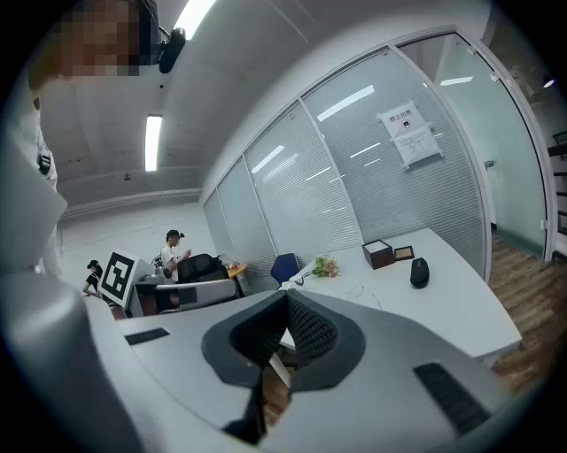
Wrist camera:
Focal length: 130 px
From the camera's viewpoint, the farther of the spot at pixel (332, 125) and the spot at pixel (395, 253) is the spot at pixel (332, 125).
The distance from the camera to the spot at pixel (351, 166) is 104.9 centimetres.
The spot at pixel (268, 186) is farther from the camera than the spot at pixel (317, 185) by 40.5 centimetres.
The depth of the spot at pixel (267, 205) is 175.9 centimetres.
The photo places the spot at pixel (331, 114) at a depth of 102.6 centimetres.
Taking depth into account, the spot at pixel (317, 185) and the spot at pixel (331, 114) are 71.9 centimetres apart.
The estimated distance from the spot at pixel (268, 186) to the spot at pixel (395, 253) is 150.3 centimetres.
